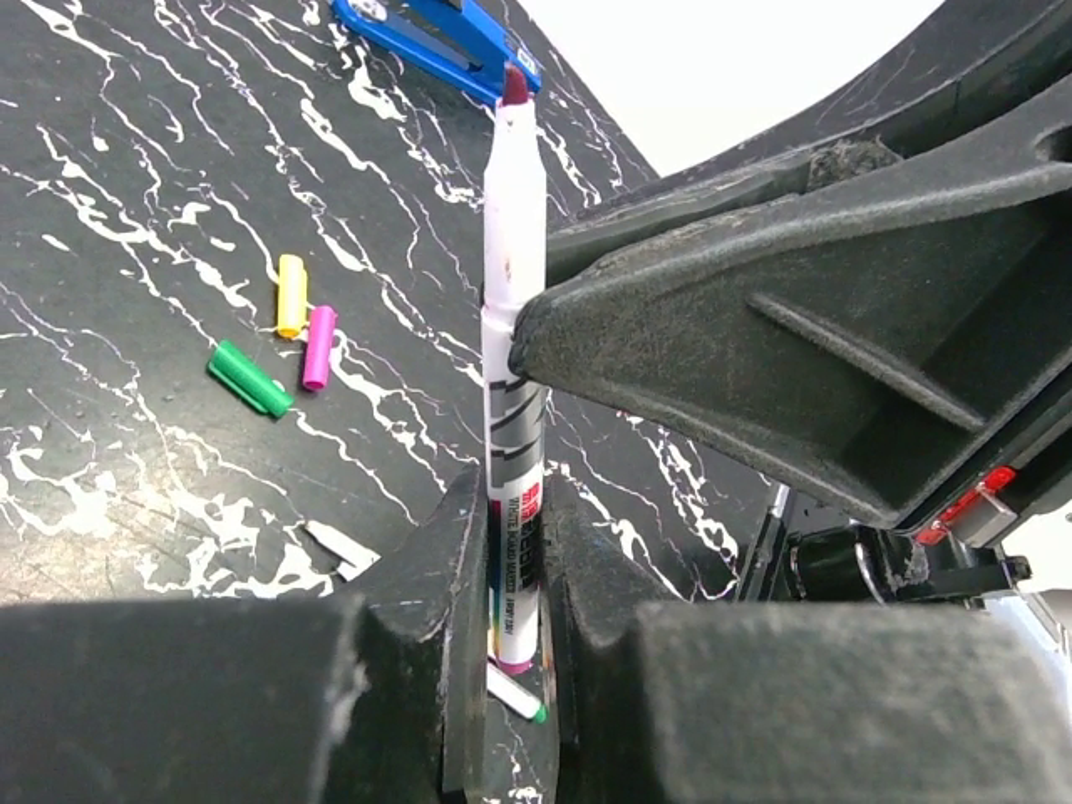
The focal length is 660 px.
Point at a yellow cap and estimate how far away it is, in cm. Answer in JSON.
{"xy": [293, 297], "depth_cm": 32.4}
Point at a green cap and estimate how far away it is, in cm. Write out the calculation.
Pixel: (248, 377)
Edge pixels: (213, 352), (287, 412)
Size in the image = √((287 - 213)² + (412 - 352)²) = 95 px
Actual size ≈ 4.1 cm
Distance = focal length · actual size / size in the image = 660 · 4.1 / 95 = 28.5 cm
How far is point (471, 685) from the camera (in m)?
0.096
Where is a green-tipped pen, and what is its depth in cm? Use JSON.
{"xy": [516, 690], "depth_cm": 32.0}
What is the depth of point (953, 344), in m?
0.113
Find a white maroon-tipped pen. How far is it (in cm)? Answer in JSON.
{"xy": [511, 252], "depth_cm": 8.8}
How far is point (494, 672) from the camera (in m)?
0.317
